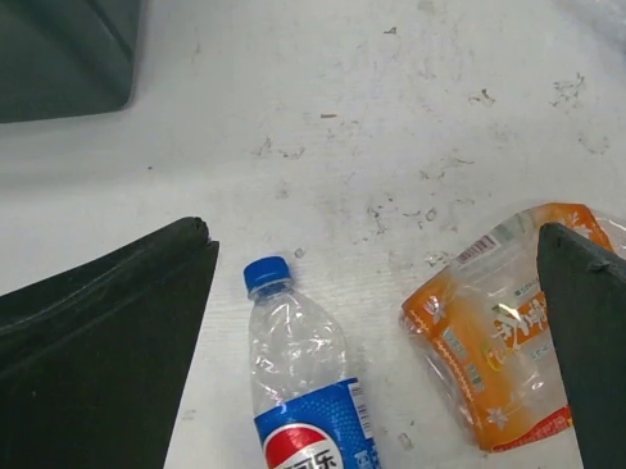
Question: Scanning the photo from the right edge inward, does the crushed orange bottle seen at [491, 335] show up earlier than the Pepsi bottle seen at [299, 386]?
A. yes
B. no
Answer: A

Question: Would you be wrong to say the crushed orange bottle seen at [491, 335] is in neither the centre nor the left of the picture?
A. yes
B. no
Answer: B

